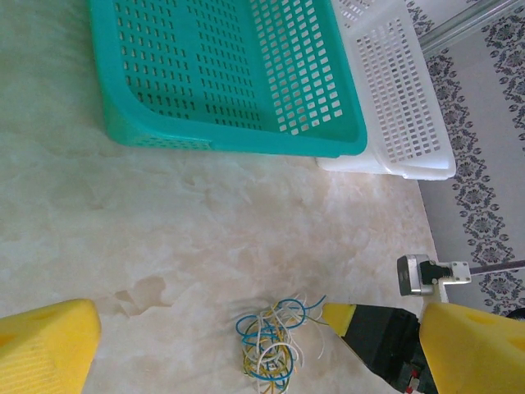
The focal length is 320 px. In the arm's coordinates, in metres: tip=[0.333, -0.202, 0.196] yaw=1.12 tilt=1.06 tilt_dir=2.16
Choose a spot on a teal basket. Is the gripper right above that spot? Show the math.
Teal basket: at (239, 75)
Spot straight below the gripper: (81, 325)
Offset right in the picture ≈ 0.114 m
Offset up in the picture ≈ 0.281 m
Picture right, in the arm's axes = (cos(yaw), sin(yaw)) = (cos(1.12), sin(1.12)) = (0.436, 0.900)
Picture up, in the arm's axes = (-sin(yaw), cos(yaw)) = (-0.900, 0.436)
Move = offset right · picture right + offset up · picture up = 0.114 · (0.436, 0.900) + 0.281 · (-0.900, 0.436) = (-0.203, 0.225) m
Goal = tip + move = (0.333, -0.202) + (-0.203, 0.225) = (0.130, 0.023) m
Length of the move = √((-0.203)² + 0.225²) = 0.303 m
Lined up (within 0.02 m)? 0.303 ≥ 0.02, so no
